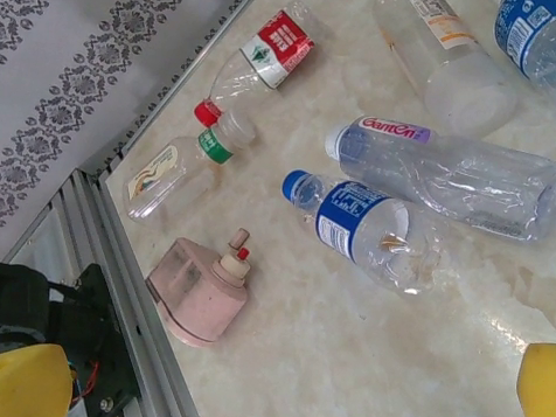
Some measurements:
- Say the depth of the surface at (26, 189).
- The depth is 0.737m.
- What is the distance between the camera and the surface at (285, 94)?
- I'd say 0.507m.
- closer to camera: the surface at (180, 41) or the surface at (515, 91)?
- The nearer one is the surface at (515, 91).
- For the surface at (409, 262) and the surface at (2, 221), which is farther from the camera?
- The surface at (2, 221) sits farther back.
- Can you tell how far the surface at (414, 161) is from the camera?
- I'd estimate 0.321m.
- What is the distance between the surface at (414, 161) and the surface at (285, 94), measured point to point?
- roughly 0.226m
- Give the 3D distance separating the surface at (26, 189) and the surface at (180, 41).
- That's roughly 0.339m.
